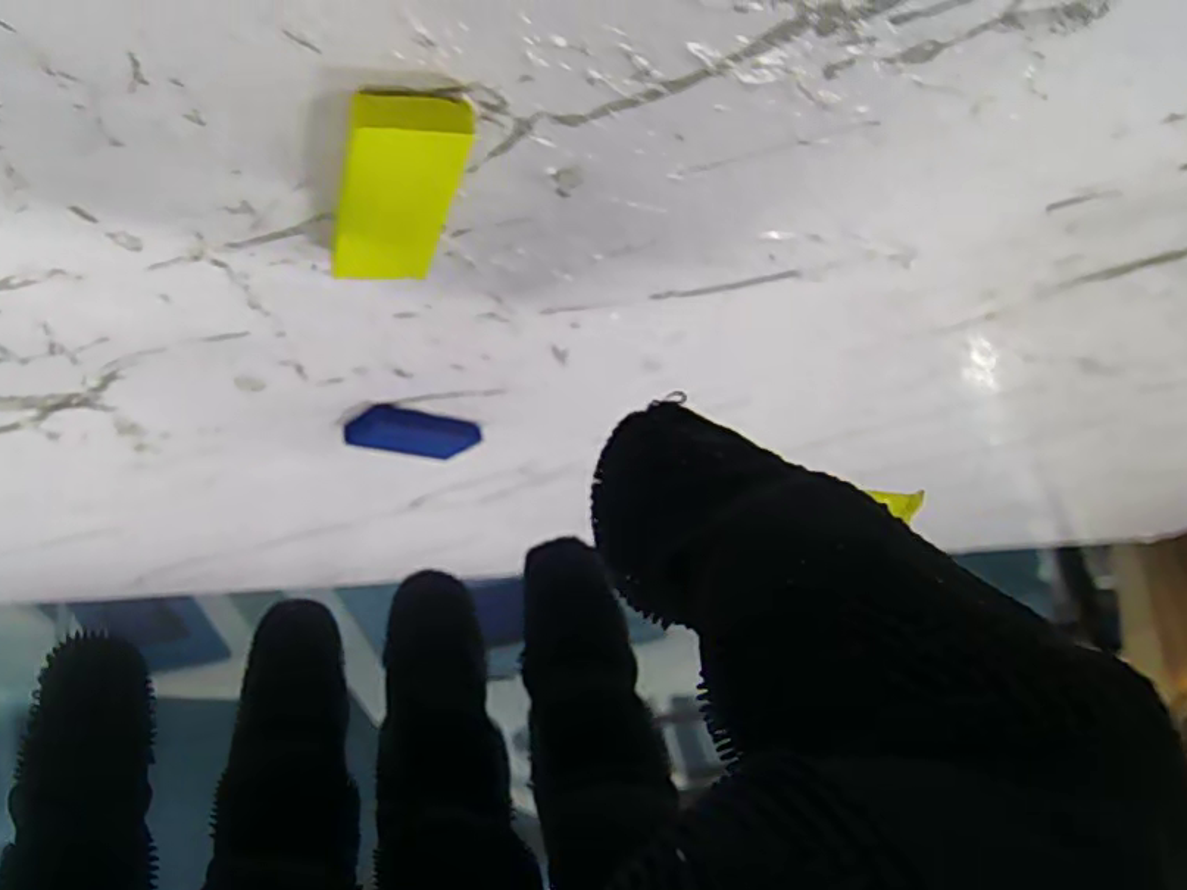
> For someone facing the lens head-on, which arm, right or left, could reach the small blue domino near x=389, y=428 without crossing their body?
right
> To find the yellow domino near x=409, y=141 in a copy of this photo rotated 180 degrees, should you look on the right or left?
right
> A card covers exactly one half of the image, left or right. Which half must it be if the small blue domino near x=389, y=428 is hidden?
left
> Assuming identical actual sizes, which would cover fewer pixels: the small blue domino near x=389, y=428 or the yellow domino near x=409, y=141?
the small blue domino
